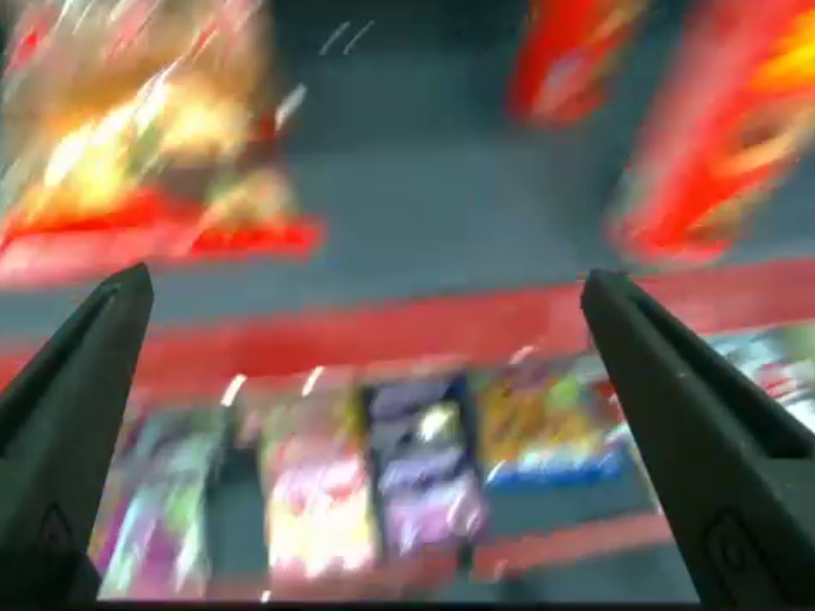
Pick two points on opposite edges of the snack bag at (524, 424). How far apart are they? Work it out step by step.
Physical span ≈ 14.9 cm
Opposite edges: (480, 426), (600, 421)
Span in the image = sqrt((600 - 480)^2 + (426 - 421)^2) = 120 px
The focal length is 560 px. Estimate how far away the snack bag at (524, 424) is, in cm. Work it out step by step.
Distance from the camera = focal length * physical span / span in the image = 560 * 14.9 / 120 = 69.5 cm
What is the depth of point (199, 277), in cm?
30.1
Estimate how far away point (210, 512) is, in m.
0.629
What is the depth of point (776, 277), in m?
0.315
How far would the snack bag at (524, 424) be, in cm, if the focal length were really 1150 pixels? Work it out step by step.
Distance from the camera = focal length * physical span / span in the image = 1150 * 14.9 / 120 = 142.8 cm
